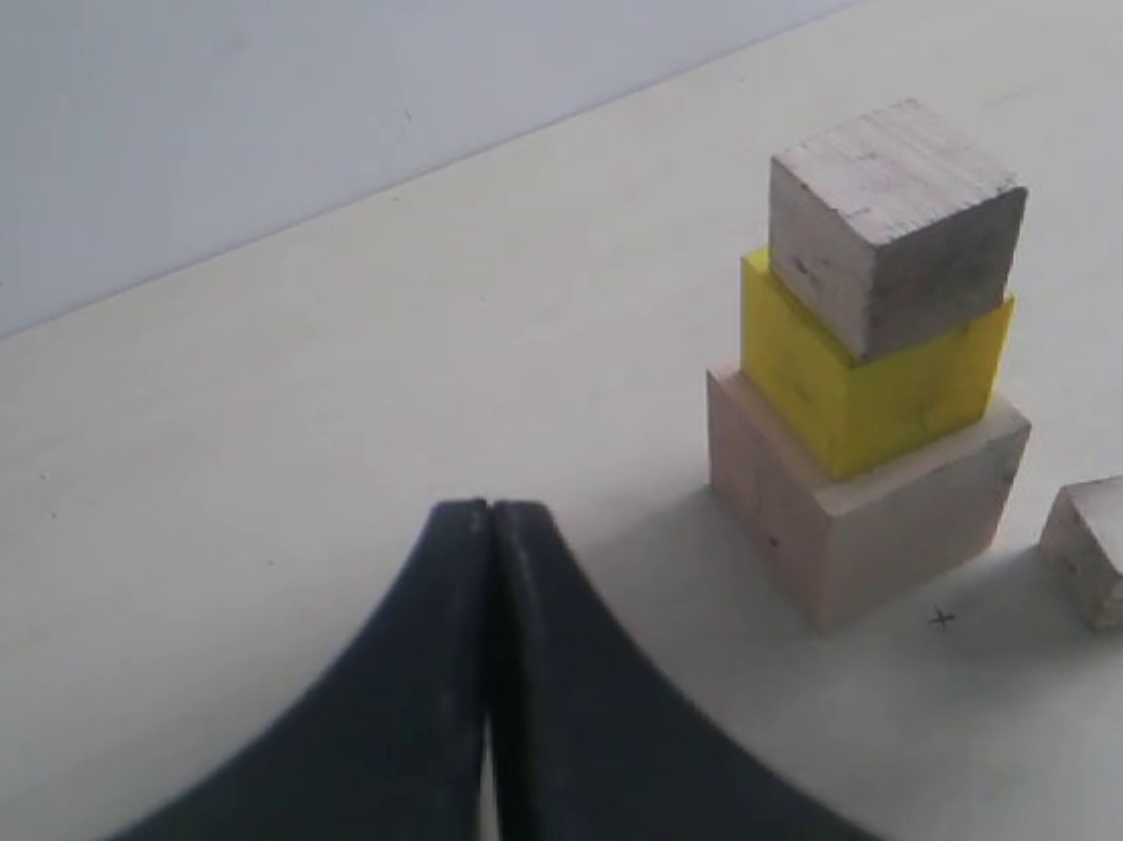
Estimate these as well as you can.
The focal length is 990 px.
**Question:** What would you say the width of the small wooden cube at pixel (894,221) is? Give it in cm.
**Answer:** 7.2

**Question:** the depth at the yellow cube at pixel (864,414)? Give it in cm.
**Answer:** 32.3

